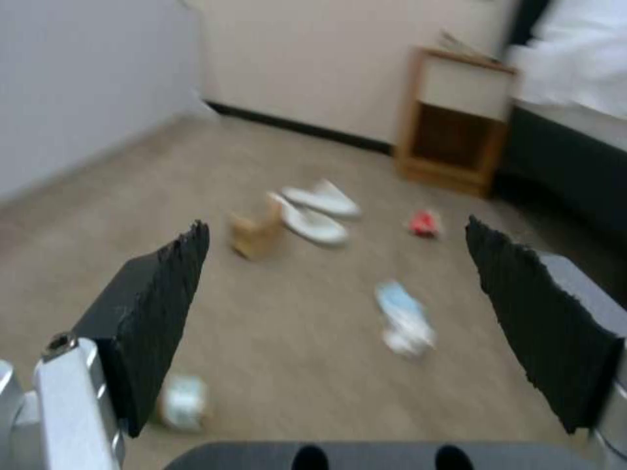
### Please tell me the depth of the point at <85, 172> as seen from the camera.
40 in

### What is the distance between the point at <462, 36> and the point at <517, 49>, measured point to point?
11 in

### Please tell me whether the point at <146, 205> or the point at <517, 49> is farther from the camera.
the point at <517, 49>

